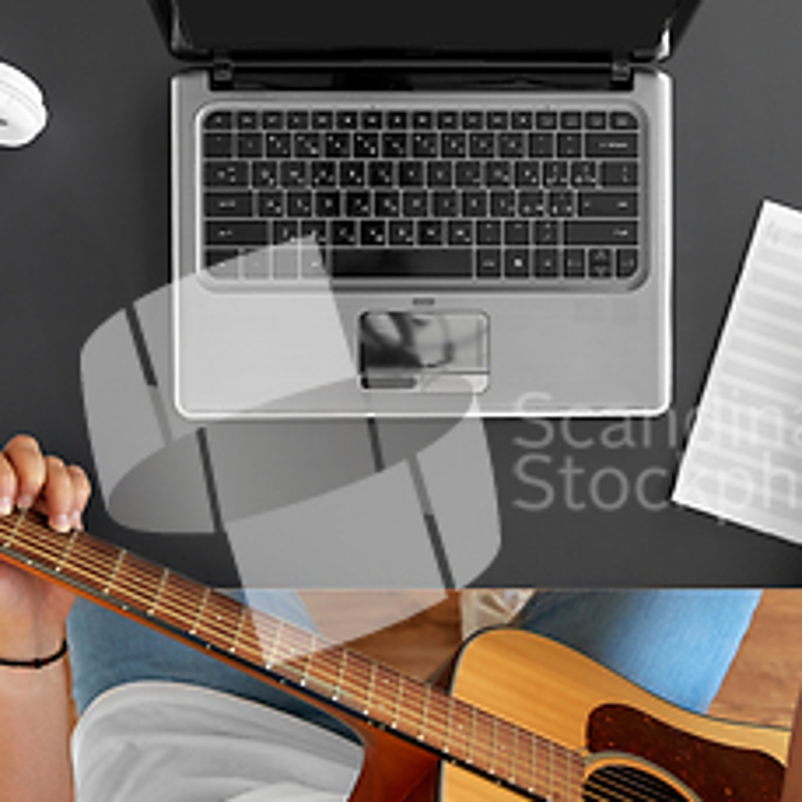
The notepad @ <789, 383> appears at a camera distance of 834 mm.
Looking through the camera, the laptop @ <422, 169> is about 812 mm away.
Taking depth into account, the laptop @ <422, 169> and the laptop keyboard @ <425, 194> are 17 mm apart.
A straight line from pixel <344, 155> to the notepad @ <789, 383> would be 343 mm long.
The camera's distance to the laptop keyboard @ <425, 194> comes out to 812 mm.
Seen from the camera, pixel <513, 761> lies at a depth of 868 mm.
